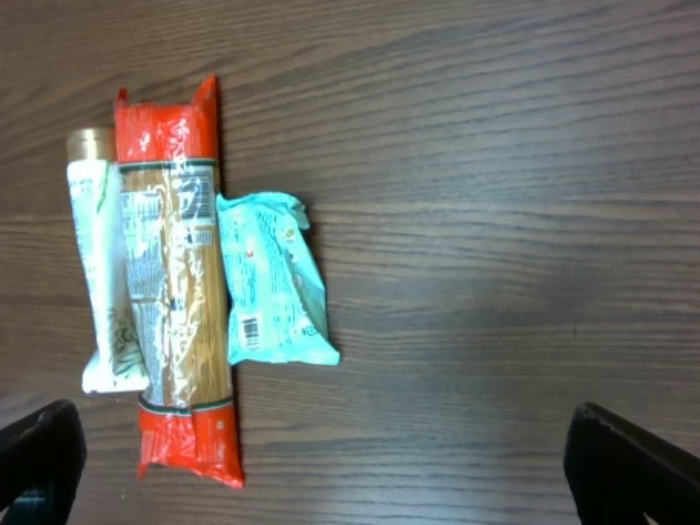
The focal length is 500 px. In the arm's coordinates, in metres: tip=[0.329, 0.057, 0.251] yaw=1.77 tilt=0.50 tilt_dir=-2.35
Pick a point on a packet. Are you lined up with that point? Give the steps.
Packet: pixel (277, 323)
Where the gripper would land: (433, 289)
Offset right in the picture ≈ -0.107 m
Offset up in the picture ≈ -0.026 m
Picture right, in the arm's axes = (cos(yaw), sin(yaw)) = (cos(1.77), sin(1.77)) = (-0.198, 0.980)
Picture up, in the arm's axes = (-sin(yaw), cos(yaw)) = (-0.980, -0.198)
Move = offset right × picture right + offset up × picture up = -0.107 × (-0.198, 0.980) + (-0.026) × (-0.980, -0.198) = (0.047, -0.100) m
Target = tip + move = (0.329, 0.057) + (0.047, -0.100) = (0.376, -0.043) m
Length of the move = √(0.047² + (-0.100)²) = 0.110 m
Lined up (within 0.02 m)? 0.110 ≥ 0.02, so no
